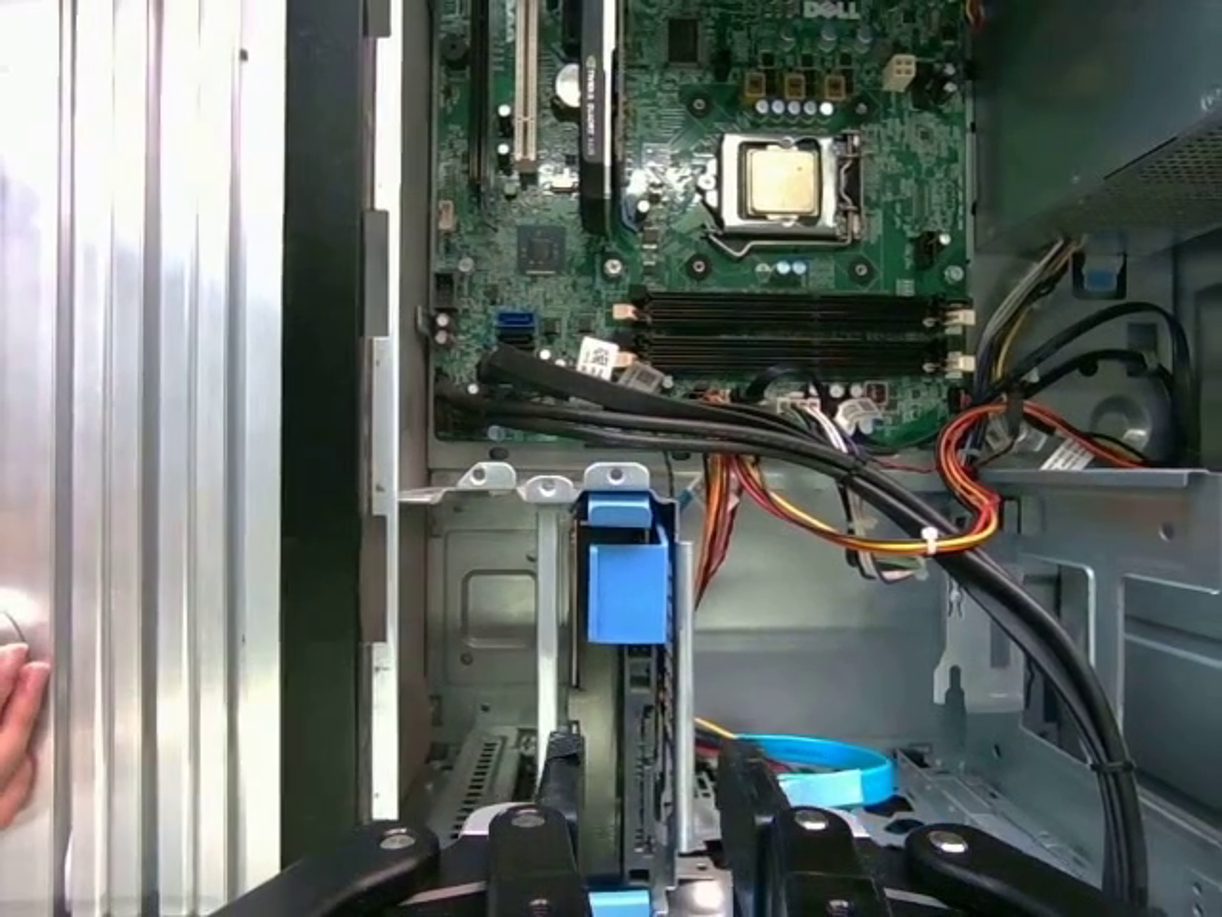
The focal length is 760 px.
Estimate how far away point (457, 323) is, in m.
0.336
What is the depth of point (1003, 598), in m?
0.257
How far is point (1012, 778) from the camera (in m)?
0.311
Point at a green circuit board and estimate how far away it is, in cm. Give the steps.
Pixel: (516, 249)
Edge pixels: (436, 191), (967, 191)
Apparent size = 967 − 436 = 531 px
Actual size ≈ 24.4 cm
Distance from the camera = focal length × actual size / apparent size = 760 × 24.4 / 531 = 34.9 cm
